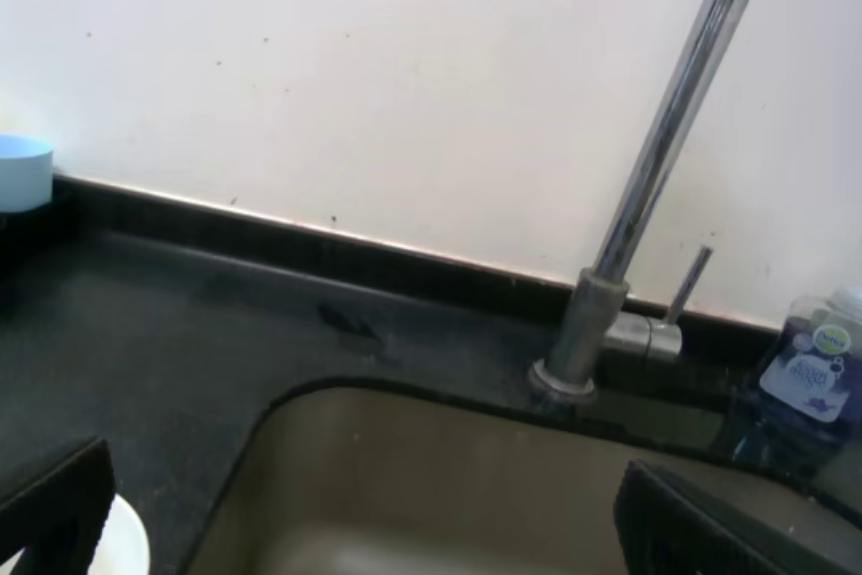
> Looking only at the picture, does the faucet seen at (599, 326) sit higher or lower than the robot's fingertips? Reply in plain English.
The faucet seen at (599, 326) is higher in the picture.
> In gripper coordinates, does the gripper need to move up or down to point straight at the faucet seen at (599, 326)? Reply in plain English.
For pointing at the faucet seen at (599, 326), the required vertical shift in the gripper's own frame is down.
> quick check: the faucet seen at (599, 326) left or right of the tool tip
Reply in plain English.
To bring the tool in line with the faucet seen at (599, 326), nudge it right.
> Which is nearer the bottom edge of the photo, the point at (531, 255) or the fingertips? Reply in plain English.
The fingertips are nearer the bottom of the photo than the point at (531, 255).
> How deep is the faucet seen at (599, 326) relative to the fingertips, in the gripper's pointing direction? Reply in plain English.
Along the gripper's pointing direction, the faucet seen at (599, 326) lies ahead of the fingertips by 0.259 meters.
